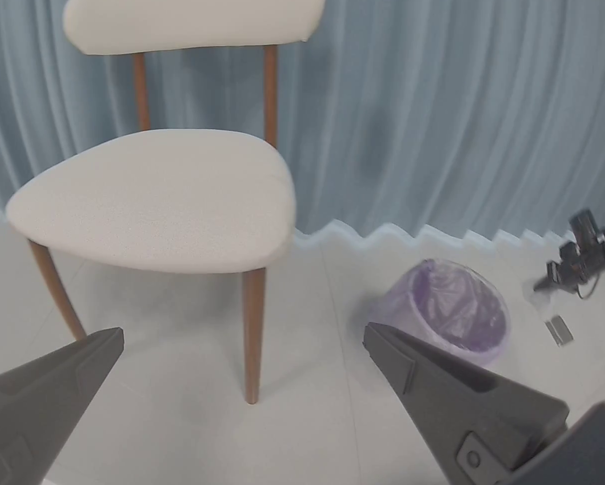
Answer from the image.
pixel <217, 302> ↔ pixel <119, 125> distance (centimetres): 55.6
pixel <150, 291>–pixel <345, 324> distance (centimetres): 53.4
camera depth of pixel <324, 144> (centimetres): 67.1
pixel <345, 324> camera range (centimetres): 67.7
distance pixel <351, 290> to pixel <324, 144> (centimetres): 41.6
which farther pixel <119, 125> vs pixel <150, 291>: pixel <150, 291>
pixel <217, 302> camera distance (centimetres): 66.7
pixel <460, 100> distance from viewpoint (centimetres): 66.1
